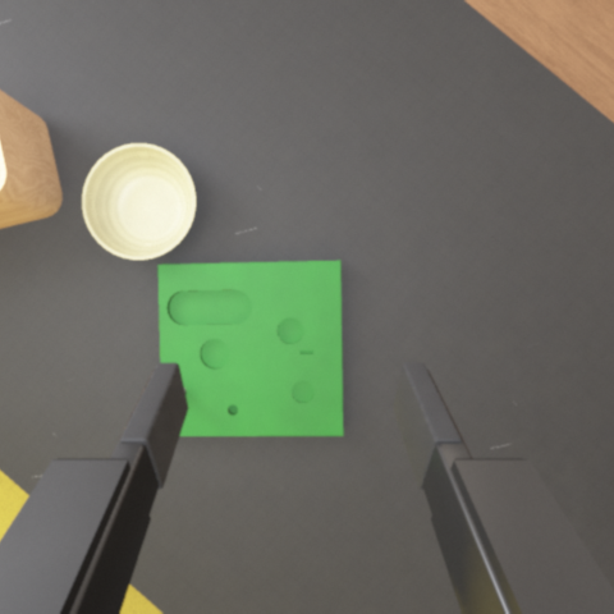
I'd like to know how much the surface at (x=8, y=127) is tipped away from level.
Around 90°.

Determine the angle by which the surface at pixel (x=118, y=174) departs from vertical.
Around 46°.

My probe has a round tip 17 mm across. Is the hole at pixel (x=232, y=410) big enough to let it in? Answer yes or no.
No.

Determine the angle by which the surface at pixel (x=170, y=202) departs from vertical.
Around 88°.

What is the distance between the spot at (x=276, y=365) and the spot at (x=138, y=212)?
Around 232 mm.

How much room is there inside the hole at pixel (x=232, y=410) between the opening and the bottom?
Around 8 mm.

